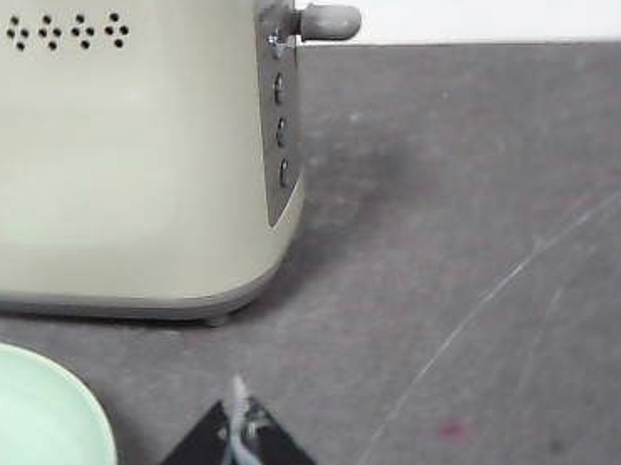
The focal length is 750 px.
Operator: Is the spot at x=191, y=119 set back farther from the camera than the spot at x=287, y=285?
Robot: No
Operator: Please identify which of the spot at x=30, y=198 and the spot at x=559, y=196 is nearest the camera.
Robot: The spot at x=30, y=198
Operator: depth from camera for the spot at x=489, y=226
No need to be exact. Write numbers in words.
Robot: Forty-four centimetres
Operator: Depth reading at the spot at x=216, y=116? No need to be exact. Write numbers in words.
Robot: Thirty-one centimetres
